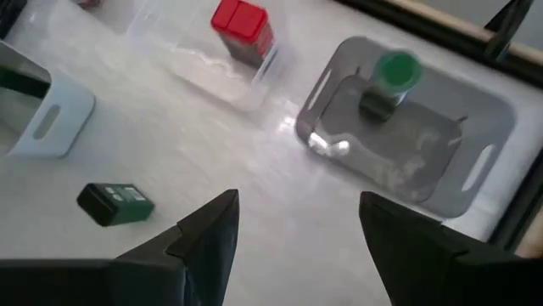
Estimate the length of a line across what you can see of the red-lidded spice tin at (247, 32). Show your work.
True span ≈ 8.3 cm
Edges: (213, 15), (272, 45)
Span in pixels = √((272 - 213)² + (45 - 15)²) = 66 px
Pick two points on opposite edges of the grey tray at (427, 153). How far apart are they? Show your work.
True span ≈ 17.3 cm
Edges: (377, 184), (429, 68)
Span in pixels = √((429 - 377)² + (184 - 68)²) = 127 px
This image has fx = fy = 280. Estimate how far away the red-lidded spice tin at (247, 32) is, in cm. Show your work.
Distance from the camera = focal length · true span / span in pixels = 280 · 8.3 / 66 = 35.2 cm
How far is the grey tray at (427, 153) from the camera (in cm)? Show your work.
Distance from the camera = focal length · true span / span in pixels = 280 · 17.3 / 127 = 38.1 cm
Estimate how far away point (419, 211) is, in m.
0.347
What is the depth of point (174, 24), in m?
0.452
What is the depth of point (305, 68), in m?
0.400
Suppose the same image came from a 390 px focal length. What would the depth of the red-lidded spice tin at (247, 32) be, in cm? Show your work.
Distance from the camera = focal length · true span / span in pixels = 390 · 8.3 / 66 = 49.0 cm
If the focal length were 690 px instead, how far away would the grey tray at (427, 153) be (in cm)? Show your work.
Distance from the camera = focal length · true span / span in pixels = 690 · 17.3 / 127 = 94.0 cm
